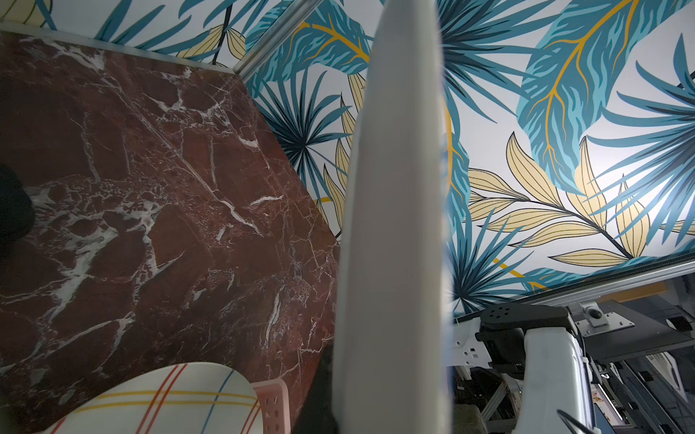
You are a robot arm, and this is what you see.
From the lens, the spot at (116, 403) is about 20.2 centimetres away.
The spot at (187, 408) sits 24.9 centimetres from the camera.
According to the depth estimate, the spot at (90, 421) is 18.9 centimetres from the camera.
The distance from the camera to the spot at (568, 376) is 26.1 centimetres.
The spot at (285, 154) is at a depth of 75.4 centimetres.
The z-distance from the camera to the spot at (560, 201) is 64.7 centimetres.
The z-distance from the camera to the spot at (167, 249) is 37.1 centimetres.
